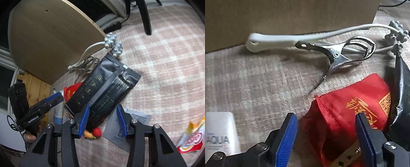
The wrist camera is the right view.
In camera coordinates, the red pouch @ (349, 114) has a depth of 13.5 centimeters.
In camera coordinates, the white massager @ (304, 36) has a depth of 18.9 centimeters.
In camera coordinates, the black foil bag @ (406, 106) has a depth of 13.8 centimeters.
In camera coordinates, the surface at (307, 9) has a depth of 18.4 centimeters.
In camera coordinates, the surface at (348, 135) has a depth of 12.8 centimeters.
